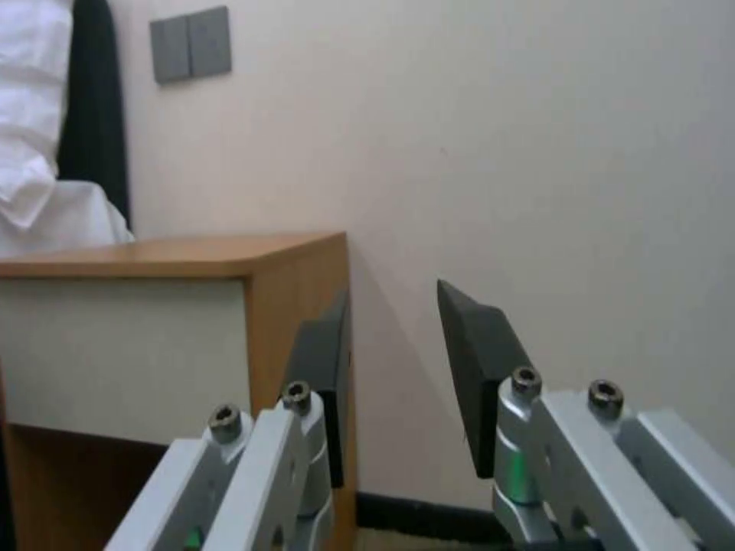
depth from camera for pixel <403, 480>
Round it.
72 centimetres
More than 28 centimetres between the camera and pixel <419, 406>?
yes
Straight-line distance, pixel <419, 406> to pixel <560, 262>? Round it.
31 centimetres
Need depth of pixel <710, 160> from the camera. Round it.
54 centimetres
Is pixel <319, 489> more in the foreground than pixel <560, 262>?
yes
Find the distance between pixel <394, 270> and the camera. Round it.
68 centimetres
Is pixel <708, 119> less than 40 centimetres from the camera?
no
